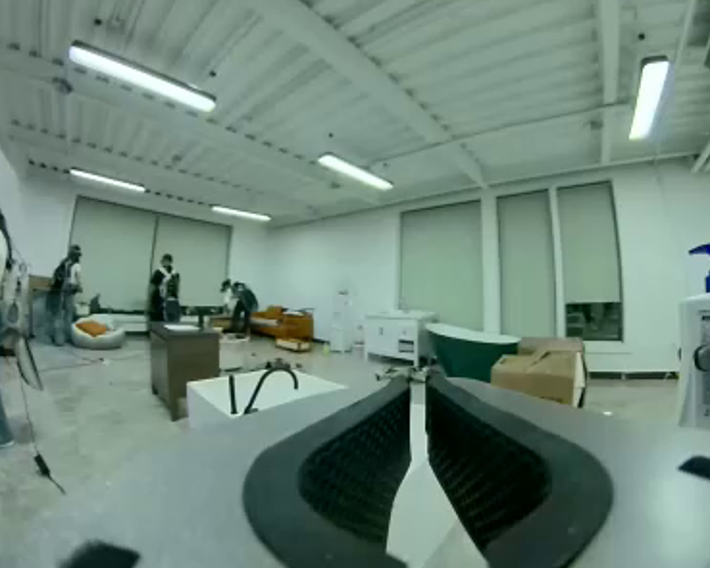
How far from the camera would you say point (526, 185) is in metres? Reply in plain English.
The distance from the camera to point (526, 185) is 3.52 m.

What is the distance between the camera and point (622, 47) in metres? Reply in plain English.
From the viewpoint of this photo, point (622, 47) is 1.08 m away.

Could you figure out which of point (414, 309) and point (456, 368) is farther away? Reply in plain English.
Comparing how far point (414, 309) and point (456, 368) are from the camera, the farther is point (414, 309).

